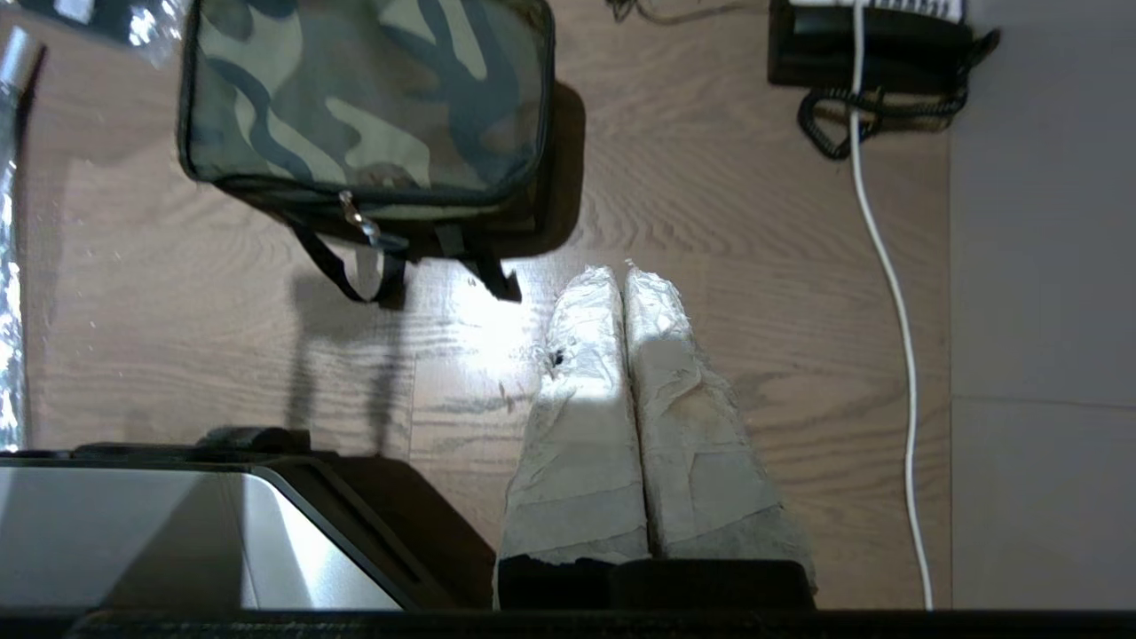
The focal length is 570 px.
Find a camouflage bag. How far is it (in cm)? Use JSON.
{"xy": [365, 116], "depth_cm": 48.4}
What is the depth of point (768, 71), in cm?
66.6
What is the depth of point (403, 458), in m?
0.638
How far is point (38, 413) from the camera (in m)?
0.641
